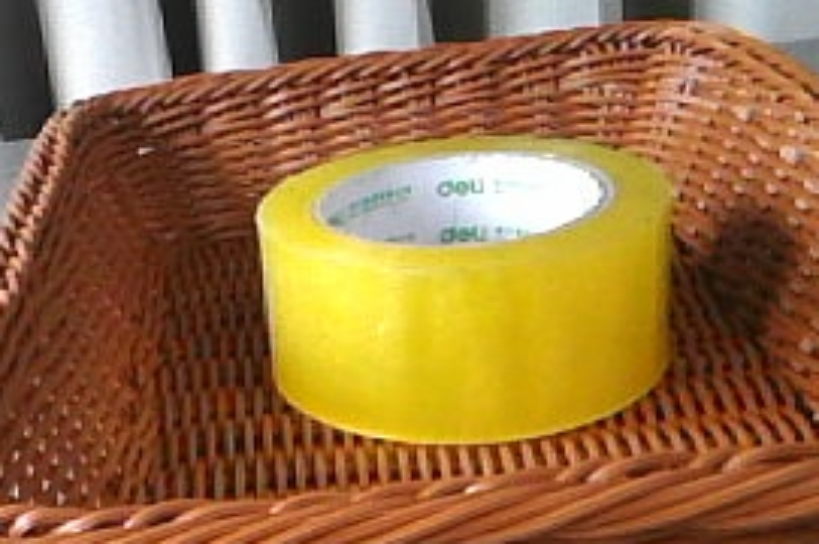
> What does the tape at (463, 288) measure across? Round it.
11 cm
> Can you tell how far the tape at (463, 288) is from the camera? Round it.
37 cm
